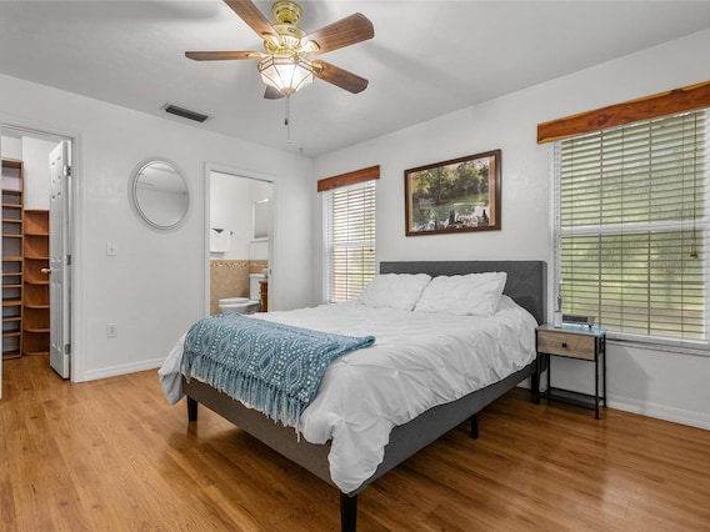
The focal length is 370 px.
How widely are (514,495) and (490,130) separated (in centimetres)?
290

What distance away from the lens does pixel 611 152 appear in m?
2.76

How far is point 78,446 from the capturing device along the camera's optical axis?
2151 mm

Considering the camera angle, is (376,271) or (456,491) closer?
(456,491)

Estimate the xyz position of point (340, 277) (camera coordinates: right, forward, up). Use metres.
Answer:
(-0.19, 4.89, -0.16)

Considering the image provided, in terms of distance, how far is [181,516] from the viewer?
5.13ft

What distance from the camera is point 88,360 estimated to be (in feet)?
11.0

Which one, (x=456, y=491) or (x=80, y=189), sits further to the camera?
(x=80, y=189)

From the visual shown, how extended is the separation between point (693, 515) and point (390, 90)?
3.23 metres

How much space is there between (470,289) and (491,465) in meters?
1.35

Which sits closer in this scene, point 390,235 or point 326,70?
point 326,70

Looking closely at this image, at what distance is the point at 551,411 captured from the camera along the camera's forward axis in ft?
8.85

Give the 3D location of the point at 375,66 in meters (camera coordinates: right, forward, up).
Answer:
(0.16, 2.77, 1.50)

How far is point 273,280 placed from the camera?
15.7 feet

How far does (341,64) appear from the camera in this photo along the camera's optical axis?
274 centimetres

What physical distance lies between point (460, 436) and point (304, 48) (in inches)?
98.4

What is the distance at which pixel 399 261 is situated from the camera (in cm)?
406

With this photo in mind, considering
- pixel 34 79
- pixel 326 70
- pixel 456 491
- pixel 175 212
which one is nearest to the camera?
pixel 456 491

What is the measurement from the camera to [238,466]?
1.96m

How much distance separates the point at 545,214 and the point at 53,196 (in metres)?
4.72

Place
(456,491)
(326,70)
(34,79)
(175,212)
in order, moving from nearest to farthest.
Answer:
(456,491), (326,70), (34,79), (175,212)

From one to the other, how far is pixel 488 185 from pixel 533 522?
8.64 feet

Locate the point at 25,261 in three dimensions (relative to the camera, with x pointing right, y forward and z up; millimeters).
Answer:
(-3849, 4328, 52)
